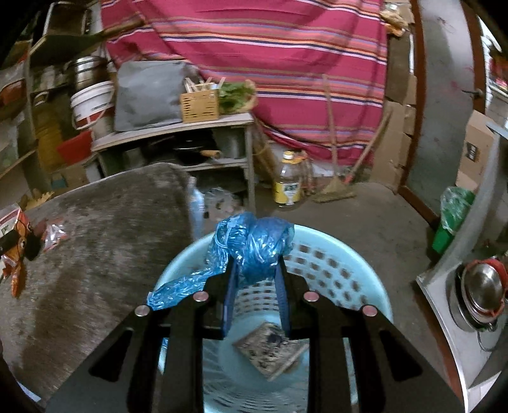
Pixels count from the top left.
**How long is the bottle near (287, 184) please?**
32.1 cm.

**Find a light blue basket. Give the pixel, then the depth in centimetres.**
(365, 276), 19.8 cm

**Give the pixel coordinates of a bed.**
I can't find the bed in this picture.

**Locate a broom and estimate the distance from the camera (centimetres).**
(337, 184), 122.6 cm

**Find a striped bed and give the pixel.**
I don't see any striped bed in this image.

